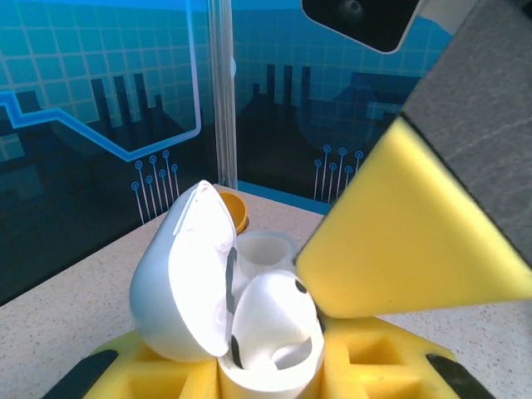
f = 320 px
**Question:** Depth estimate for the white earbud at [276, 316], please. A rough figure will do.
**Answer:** I'd estimate 6 centimeters.

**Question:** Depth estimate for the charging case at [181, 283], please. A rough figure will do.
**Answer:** I'd estimate 5 centimeters.

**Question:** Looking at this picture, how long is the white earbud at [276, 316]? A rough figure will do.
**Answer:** It's about 2 centimeters long.

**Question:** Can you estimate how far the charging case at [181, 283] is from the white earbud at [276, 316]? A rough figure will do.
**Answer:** They're about 2 centimeters apart.

